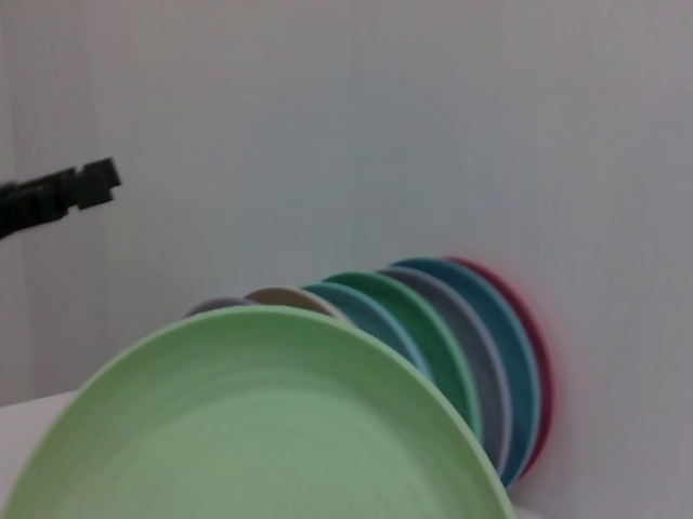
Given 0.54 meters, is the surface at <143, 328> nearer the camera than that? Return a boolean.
false

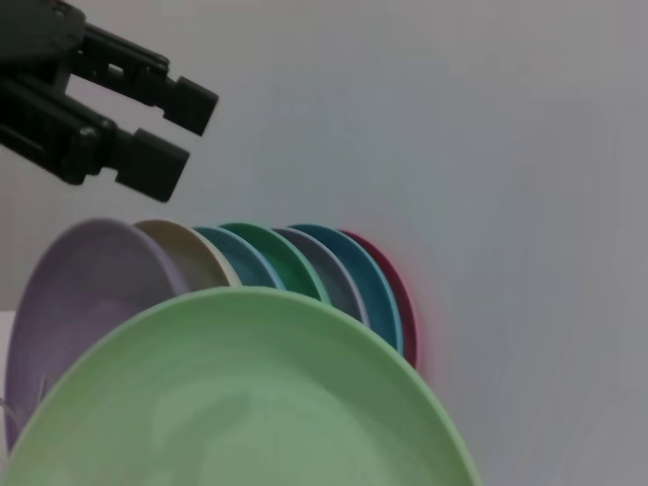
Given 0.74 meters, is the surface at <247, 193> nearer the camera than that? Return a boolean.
true

